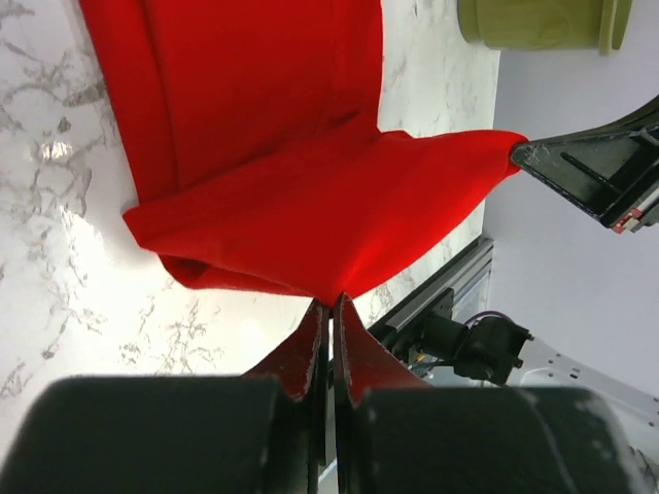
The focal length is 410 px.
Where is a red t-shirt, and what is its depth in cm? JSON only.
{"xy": [277, 134], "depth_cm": 31.6}
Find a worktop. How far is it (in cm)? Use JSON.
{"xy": [51, 237], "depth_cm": 21.7}
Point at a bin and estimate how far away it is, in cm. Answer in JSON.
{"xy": [530, 24], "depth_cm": 46.1}
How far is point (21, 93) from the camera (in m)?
0.192
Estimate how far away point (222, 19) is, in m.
0.251
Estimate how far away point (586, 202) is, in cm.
29.8
